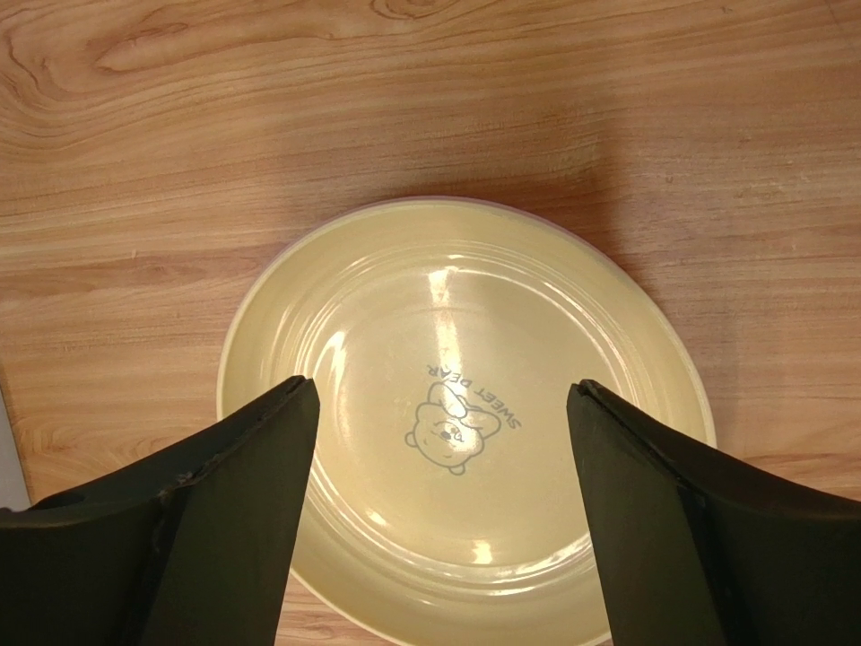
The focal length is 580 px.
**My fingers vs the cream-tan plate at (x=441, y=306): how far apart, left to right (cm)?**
right 0.1 centimeters

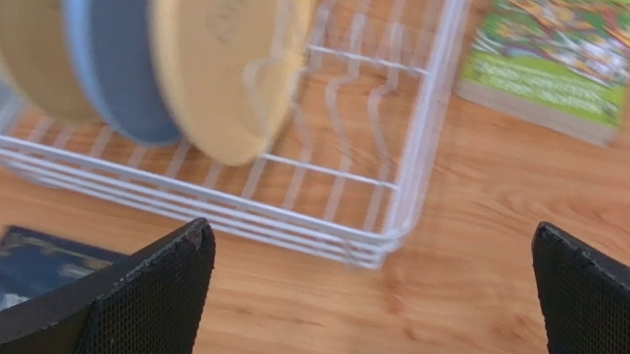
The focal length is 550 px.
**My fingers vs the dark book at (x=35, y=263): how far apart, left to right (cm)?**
left 22.8 centimeters

